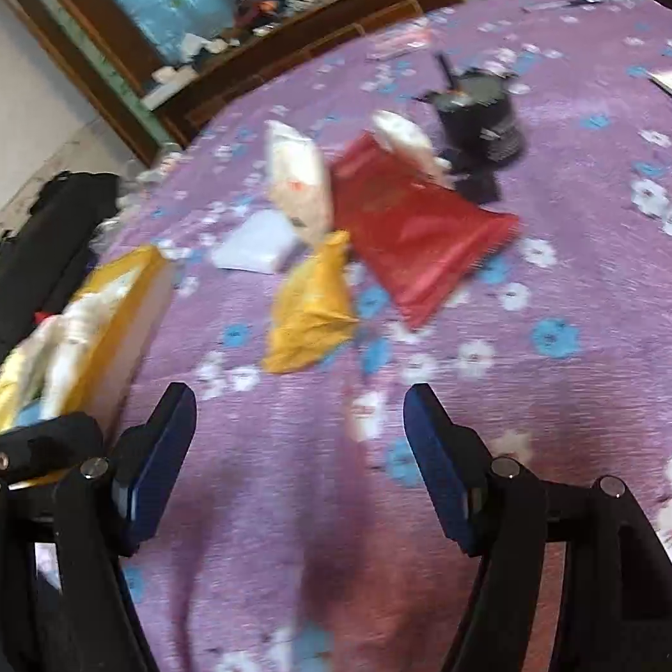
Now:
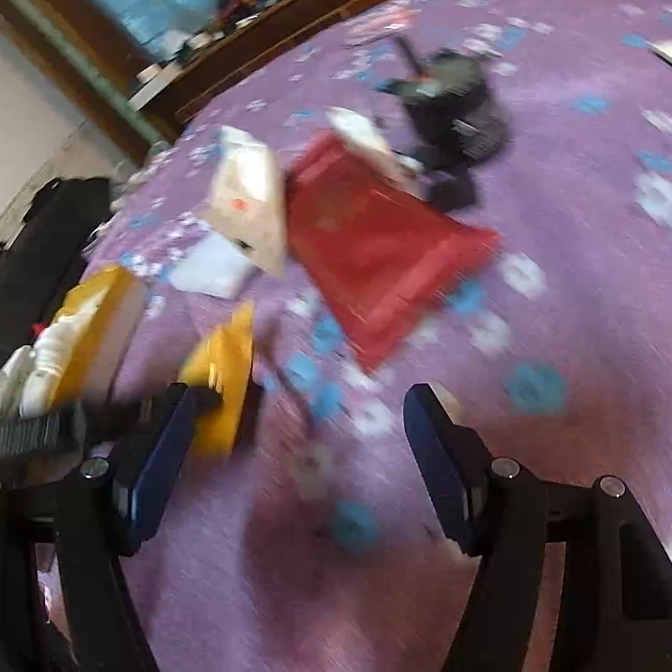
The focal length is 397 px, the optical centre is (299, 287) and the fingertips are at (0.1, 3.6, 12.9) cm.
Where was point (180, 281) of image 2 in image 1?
[219, 260]
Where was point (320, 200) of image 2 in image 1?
[366, 188]
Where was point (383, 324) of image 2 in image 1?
[426, 291]
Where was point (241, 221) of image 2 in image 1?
[298, 201]
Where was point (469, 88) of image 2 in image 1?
[495, 102]
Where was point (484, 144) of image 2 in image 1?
[504, 150]
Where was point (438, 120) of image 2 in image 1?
[467, 127]
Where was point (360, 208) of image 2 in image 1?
[403, 196]
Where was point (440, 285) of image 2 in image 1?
[473, 259]
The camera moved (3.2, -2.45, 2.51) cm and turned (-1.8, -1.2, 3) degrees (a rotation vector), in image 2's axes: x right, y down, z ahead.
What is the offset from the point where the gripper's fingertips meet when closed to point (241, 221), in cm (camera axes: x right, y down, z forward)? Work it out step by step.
Same point in image 1: (298, 201)
Lens distortion: small
With the camera's turn undone = (298, 201) rotated by (1.8, 1.2, -3) degrees = (301, 188)
Parallax in x = 301 - 241 = 60 px
Pixels from centre = 301 - 299 = 2 px
Depth = (focal length * move right - pixels from centre * move ahead) / parallax = (397 * 3.2 - 2 * 2.51) / 60 = (1270.4 - 5.02) / 60 = 1265.38 / 60 = 21.1 cm
Right of the camera = (x - centre x) * depth / focal length = (241 - 299) * 21.1 / 397 = -3.1 cm
Down from the camera = (y - centre y) * depth / focal length = (221 - 287) * 21.1 / 397 = -3.5 cm
Offset = (right, down, depth) - fingertips = (-3.1, -3.5, 21.1) - (0.1, 3.6, 12.9) = (-3.2, -7.1, 8.2) cm
Would the fingertips close on that exact spot? no
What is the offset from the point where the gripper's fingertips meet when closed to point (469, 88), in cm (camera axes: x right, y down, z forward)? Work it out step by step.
Same point in image 1: (495, 102)
Lens distortion: too large to triangulate
Estimated depth ≈ 17.5 cm
Right of the camera ≈ 8.9 cm
Down from the camera ≈ -10.4 cm
Offset = (right, down, depth) - fingertips = (8.9, -10.4, 17.5) - (0.1, 3.6, 12.9) = (8.8, -14.0, 4.6) cm
Would the fingertips close on that exact spot? no
